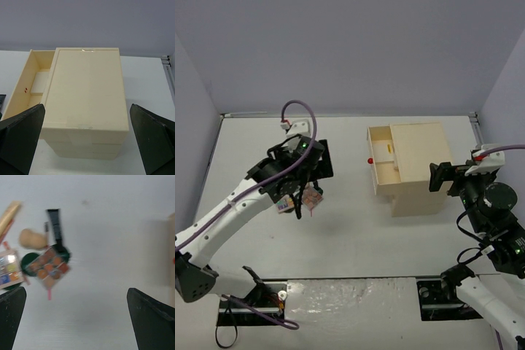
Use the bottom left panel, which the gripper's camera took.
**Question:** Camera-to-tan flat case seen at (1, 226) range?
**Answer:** About 36.2cm.

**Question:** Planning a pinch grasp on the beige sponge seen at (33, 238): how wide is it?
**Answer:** About 3.7cm.

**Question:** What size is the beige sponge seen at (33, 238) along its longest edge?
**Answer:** About 6.2cm.

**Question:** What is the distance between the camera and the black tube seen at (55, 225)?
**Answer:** About 37.9cm.

